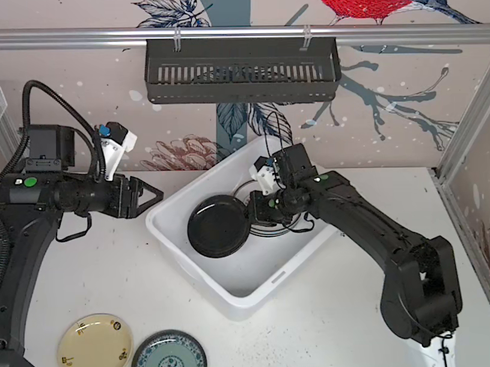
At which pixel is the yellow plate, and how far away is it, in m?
(95, 349), 0.907 m
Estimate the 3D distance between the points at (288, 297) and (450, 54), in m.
0.664
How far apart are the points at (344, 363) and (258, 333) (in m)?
0.183
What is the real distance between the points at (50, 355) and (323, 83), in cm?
81.4
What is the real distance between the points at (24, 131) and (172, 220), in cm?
44.4
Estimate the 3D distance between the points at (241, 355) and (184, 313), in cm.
15.6
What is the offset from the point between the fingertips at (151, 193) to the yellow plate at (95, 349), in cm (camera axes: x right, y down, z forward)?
-13.5, 32.0, 12.7
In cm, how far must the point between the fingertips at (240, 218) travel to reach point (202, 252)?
11.4
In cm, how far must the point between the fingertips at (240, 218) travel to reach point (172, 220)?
15.4
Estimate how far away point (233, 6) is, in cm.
93.6
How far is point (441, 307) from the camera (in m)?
0.599
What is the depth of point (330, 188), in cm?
73.6
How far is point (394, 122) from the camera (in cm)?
114.9
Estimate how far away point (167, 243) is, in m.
0.912
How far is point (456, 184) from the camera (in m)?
1.253
